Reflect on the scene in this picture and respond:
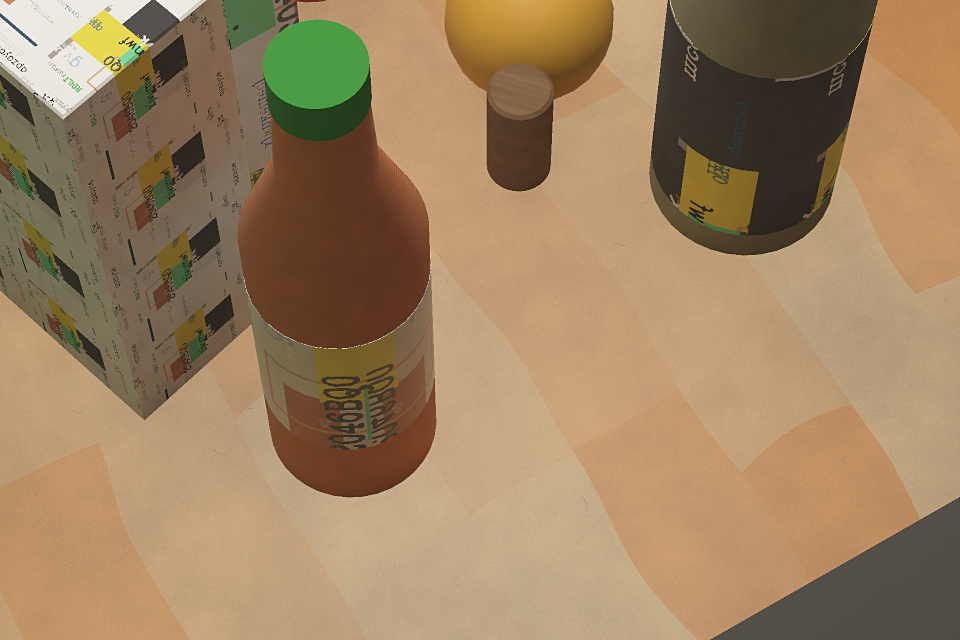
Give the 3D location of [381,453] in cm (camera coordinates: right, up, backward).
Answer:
(-3.4, -4.6, -88.1)

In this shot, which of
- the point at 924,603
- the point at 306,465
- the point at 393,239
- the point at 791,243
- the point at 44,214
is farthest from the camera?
the point at 791,243

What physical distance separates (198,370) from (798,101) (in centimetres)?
23.8

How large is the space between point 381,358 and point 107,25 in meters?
0.14

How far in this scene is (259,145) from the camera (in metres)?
0.93

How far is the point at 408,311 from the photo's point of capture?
31.78 inches

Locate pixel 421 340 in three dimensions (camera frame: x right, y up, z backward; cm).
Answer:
(-1.9, -0.7, -83.6)

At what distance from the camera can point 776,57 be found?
83.7 centimetres

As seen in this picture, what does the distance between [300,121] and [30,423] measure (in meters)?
0.25

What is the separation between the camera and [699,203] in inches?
36.64

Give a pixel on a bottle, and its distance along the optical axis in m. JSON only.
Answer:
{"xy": [337, 275], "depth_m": 0.775}

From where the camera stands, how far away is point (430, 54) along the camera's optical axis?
3.265 feet

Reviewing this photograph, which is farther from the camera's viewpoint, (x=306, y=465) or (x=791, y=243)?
(x=791, y=243)

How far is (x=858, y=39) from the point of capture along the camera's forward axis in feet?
2.79

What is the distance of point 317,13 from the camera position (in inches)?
39.54

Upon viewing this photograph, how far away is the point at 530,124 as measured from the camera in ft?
3.03

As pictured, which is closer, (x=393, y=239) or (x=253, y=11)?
(x=393, y=239)

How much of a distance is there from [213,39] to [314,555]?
20.6 centimetres
